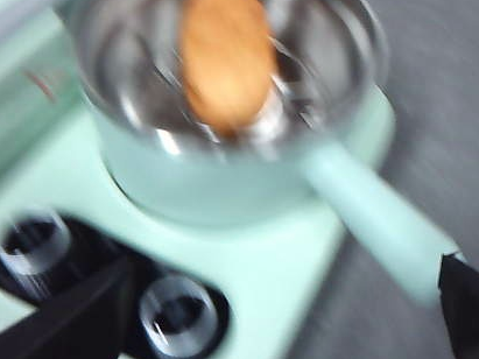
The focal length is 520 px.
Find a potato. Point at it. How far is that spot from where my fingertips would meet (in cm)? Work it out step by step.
Where the fingertips would meet: pixel (289, 274), depth ≈ 12.3 cm
Potato: pixel (229, 57), depth ≈ 26.4 cm
Forward = object depth − fingertip depth = 26.4 − 12.3 = 14.1 cm
Right of the fingertips ≈ -2.9 cm
Down from the fingertips ≈ -7.5 cm
Straight-line distance = √(forward² + right² + down²) = √(14.1² + (-2.9)² + (-7.5)²) = 16.2 cm
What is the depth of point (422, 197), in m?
0.389
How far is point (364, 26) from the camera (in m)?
0.273
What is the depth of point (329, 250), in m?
0.299
